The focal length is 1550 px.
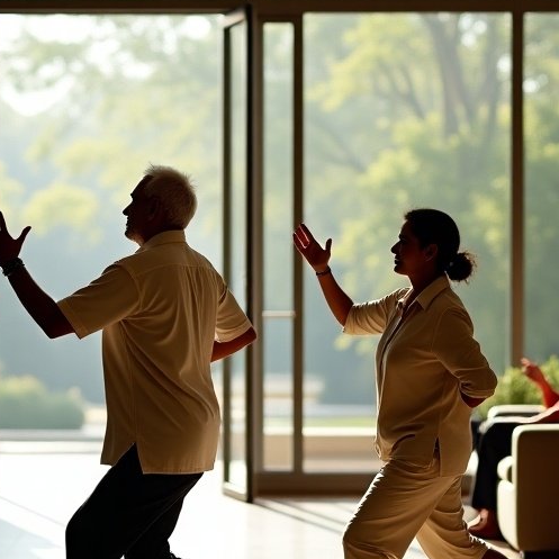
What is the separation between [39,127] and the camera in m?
21.2

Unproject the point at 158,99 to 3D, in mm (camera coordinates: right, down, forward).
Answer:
(-1559, -2306, 20093)

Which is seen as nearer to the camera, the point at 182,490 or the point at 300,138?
the point at 182,490

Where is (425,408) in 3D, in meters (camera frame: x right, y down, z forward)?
(0.42, 0.37, 4.45)

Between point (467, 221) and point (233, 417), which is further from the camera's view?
point (467, 221)

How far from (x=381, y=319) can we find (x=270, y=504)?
4.34 meters

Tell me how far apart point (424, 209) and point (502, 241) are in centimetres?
1028

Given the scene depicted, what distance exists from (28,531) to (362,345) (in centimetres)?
826

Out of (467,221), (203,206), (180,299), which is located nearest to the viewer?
(180,299)

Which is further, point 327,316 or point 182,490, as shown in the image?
point 327,316

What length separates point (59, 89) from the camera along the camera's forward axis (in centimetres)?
2100

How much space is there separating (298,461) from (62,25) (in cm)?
1258

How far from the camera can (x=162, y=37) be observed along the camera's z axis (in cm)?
1988

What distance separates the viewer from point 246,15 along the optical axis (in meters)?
9.15

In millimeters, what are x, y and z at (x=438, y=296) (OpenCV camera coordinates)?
(454, 48, 4445)

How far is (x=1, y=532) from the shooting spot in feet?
24.8

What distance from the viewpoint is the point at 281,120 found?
31.6 ft

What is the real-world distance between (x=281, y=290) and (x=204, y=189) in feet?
36.5

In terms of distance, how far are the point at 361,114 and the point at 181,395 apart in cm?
1224

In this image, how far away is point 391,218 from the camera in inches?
636

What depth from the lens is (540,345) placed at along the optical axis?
13.1m

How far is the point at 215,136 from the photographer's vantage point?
1952 cm

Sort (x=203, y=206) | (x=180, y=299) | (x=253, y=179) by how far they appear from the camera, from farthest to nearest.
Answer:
(x=203, y=206) → (x=253, y=179) → (x=180, y=299)
